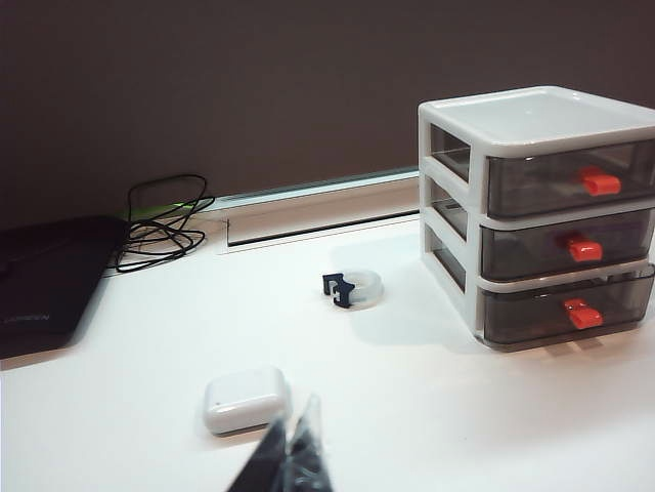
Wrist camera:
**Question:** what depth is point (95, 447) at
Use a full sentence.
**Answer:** Point (95, 447) lies at roughly 307 mm from the camera.

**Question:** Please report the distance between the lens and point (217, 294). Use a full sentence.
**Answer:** The scene depth at point (217, 294) is 464 mm.

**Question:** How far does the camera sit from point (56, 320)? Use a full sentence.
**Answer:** In this image, the depth of point (56, 320) is roughly 415 mm.

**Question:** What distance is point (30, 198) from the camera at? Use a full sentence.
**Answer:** Looking through the camera, point (30, 198) is about 614 mm away.

